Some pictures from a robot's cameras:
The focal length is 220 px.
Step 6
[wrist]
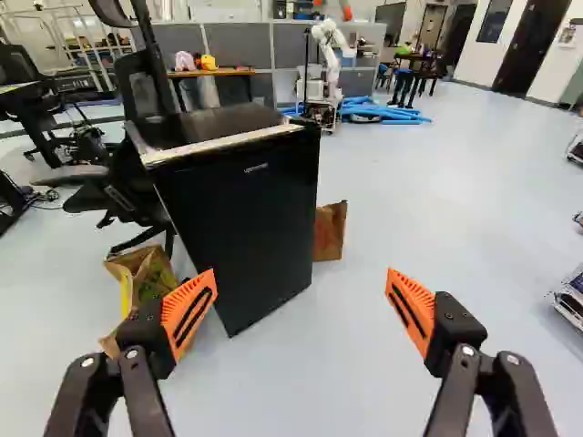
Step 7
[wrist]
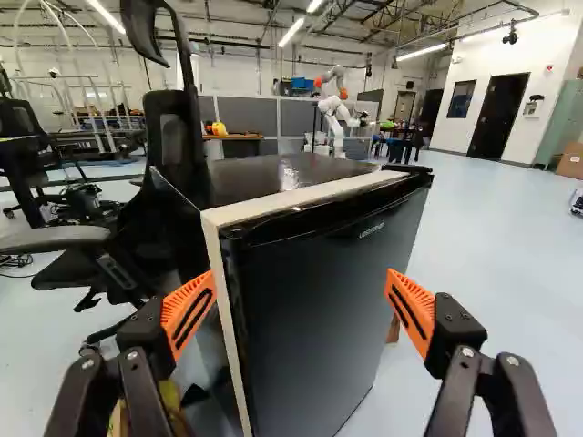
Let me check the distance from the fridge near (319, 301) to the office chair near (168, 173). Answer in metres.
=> 0.35 m.
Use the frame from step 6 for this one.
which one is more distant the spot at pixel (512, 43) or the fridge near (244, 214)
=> The spot at pixel (512, 43).
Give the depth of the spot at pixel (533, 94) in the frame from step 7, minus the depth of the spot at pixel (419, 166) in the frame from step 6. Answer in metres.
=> 2.47 m.
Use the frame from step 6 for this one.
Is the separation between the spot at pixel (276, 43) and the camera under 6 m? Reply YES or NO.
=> YES.
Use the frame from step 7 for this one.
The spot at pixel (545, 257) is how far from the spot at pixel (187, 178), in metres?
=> 2.47 m.
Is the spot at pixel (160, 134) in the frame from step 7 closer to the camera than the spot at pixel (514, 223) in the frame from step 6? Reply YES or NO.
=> YES.
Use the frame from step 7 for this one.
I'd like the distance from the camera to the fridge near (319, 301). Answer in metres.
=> 0.31 m.
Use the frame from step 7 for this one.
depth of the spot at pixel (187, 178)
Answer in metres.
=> 0.37 m.
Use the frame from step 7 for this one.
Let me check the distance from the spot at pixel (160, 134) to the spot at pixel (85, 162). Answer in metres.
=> 6.33 m.
